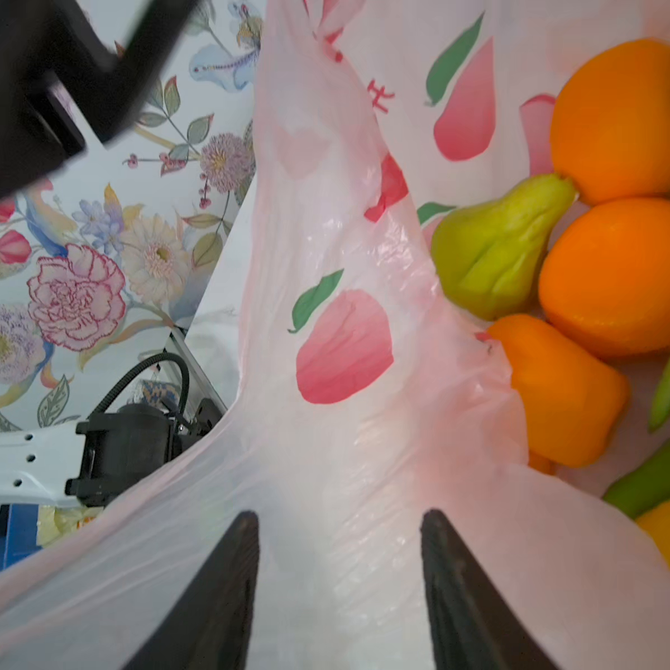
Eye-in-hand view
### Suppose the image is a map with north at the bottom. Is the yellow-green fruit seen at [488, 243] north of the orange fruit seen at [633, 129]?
yes

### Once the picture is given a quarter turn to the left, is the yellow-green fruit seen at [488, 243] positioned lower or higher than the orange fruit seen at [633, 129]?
lower

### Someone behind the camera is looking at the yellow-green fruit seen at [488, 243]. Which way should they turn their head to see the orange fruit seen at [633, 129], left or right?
right

